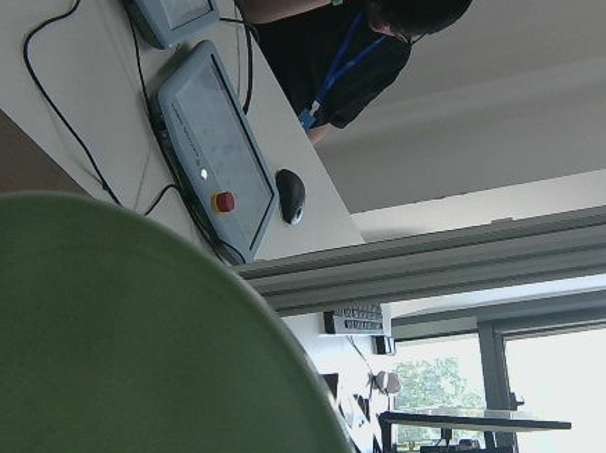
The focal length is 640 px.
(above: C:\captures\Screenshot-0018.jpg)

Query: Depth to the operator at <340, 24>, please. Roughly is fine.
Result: 61 inches
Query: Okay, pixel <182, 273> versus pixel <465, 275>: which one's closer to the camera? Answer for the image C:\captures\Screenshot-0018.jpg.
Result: pixel <182, 273>
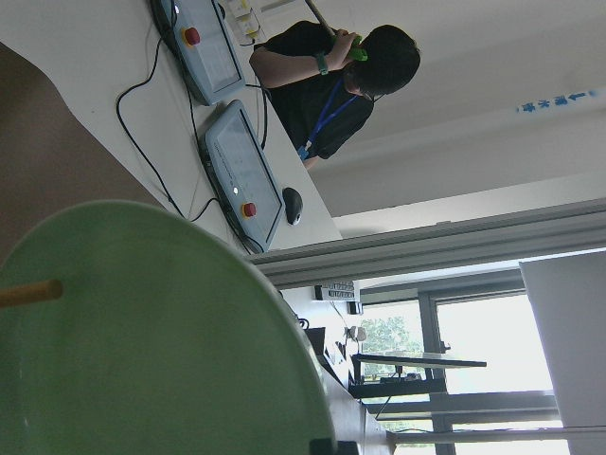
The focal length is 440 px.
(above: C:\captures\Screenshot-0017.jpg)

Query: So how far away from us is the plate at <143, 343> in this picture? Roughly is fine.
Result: 8 inches
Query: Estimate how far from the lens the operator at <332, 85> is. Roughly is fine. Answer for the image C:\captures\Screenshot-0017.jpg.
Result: 61 inches
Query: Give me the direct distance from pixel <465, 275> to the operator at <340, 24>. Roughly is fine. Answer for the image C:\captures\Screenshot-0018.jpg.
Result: 45 inches
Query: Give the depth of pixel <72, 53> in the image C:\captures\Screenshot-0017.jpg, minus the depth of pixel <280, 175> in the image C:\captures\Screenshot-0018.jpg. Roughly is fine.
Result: -26 inches
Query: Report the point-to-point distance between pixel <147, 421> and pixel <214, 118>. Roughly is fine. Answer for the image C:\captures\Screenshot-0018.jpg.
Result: 31 inches
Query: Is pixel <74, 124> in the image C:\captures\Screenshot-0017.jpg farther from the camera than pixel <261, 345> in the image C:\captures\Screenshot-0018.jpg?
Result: yes
